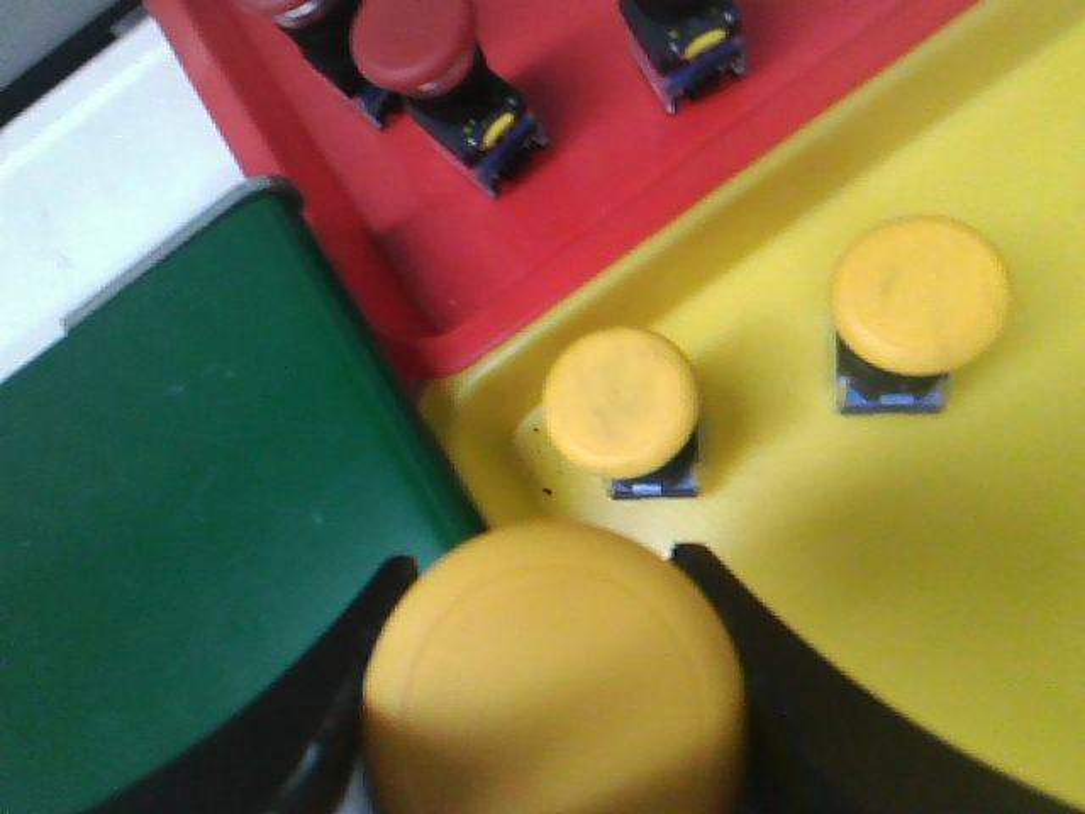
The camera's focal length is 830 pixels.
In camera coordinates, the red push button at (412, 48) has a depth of 24.0 cm.
